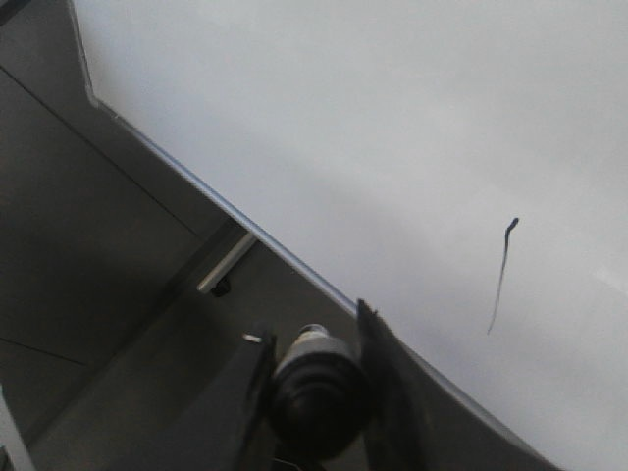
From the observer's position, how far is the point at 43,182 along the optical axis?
849 mm

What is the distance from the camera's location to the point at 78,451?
1.205m

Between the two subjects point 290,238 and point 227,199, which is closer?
point 290,238

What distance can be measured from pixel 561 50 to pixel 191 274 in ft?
3.825

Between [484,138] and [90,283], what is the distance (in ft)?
3.269

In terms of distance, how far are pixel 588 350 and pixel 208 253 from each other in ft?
3.581

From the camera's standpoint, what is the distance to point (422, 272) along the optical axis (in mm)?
376

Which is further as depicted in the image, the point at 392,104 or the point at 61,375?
the point at 61,375

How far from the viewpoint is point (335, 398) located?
79 millimetres

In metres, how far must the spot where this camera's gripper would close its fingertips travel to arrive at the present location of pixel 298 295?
1.140

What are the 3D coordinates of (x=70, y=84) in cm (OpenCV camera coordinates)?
(-38.9, -22.5, 78.9)

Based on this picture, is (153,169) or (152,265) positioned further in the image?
(152,265)

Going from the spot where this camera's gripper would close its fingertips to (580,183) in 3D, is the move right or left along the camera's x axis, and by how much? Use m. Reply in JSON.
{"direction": "right", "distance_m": 0.140}

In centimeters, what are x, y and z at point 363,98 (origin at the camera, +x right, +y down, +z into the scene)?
(3.8, -9.0, 34.8)

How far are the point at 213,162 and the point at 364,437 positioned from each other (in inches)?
19.96

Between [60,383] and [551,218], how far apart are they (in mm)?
1235

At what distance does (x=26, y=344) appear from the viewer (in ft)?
3.411

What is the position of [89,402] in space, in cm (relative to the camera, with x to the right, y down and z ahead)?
(-57.1, 46.2, 126.0)

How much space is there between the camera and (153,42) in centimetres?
53.1

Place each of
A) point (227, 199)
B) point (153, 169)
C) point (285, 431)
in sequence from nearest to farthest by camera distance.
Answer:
point (285, 431) < point (227, 199) < point (153, 169)

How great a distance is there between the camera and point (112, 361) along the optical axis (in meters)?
1.278

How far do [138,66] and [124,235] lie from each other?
22.09 inches

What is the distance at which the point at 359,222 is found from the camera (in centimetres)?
40.7

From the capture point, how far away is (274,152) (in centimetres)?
45.6

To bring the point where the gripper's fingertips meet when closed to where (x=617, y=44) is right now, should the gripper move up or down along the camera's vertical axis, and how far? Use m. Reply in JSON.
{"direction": "up", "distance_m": 0.114}

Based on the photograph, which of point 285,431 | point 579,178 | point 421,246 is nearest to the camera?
point 285,431

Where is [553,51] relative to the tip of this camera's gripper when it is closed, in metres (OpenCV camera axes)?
(0.118, -0.118, 0.127)
